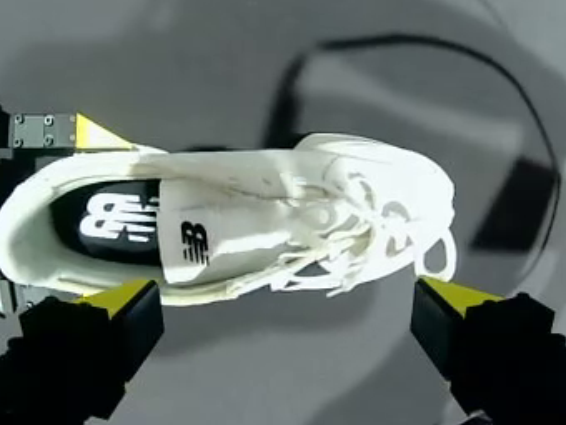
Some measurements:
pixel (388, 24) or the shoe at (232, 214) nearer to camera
That would be the shoe at (232, 214).
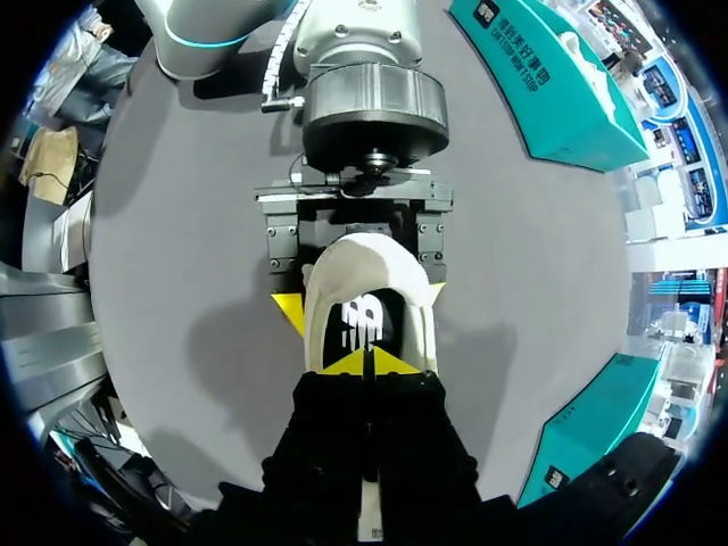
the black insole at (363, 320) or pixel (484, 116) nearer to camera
That would be the black insole at (363, 320).
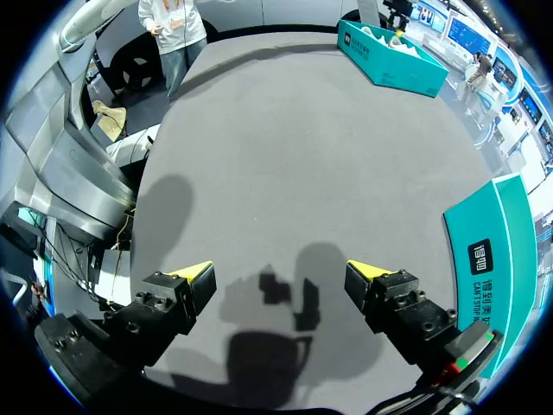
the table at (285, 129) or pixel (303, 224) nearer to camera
That would be pixel (303, 224).
